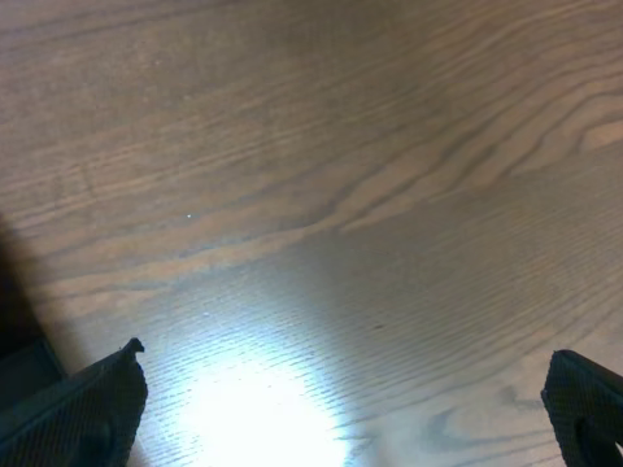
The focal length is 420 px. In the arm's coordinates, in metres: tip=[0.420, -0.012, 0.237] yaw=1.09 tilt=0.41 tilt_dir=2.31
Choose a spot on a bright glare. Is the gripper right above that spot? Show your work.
Bright glare: at (257, 422)
Going straight down, the gripper lands at: (297, 261)
Error right in the image: about -0.032 m
Error up in the image: about -0.135 m
Image right, in the arm's axes = (cos(yaw), sin(yaw)) = (cos(1.09), sin(1.09)) = (0.462, 0.887)
Image up, in the arm's axes = (-sin(yaw), cos(yaw)) = (-0.887, 0.462)
Move = error right * image right + error up * image up = -0.032 * (0.462, 0.887) + (-0.135) * (-0.887, 0.462) = (0.105, -0.091) m
New position = tip + move = (0.420, -0.012) + (0.105, -0.091) = (0.525, -0.103) m
Length of the move = sqrt(0.105^2 + (-0.091)^2) = 0.139 m
Lined up (within 0.02 m)? 0.139 >= 0.02, so no
